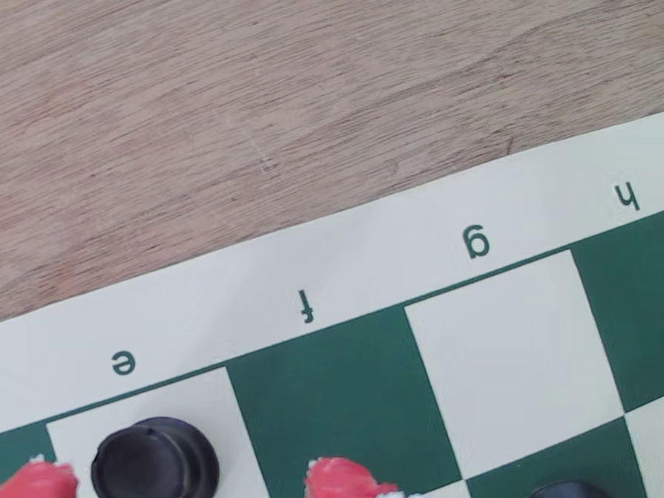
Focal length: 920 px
Depth to the spot at pixel [165, 59], please. [m] Leave out the unit. 0.195
If I drew a straight line from the spot at pixel [50, 319] to the spot at pixel [165, 59], how long would it be in m? Leave out the unit. 0.062
What depth would a depth sensor at the camera report for the spot at pixel [478, 381] in m? Leave out the unit. 0.181
From this vantage point, how far off is the spot at pixel [518, 466] in m? Leave out the unit. 0.178
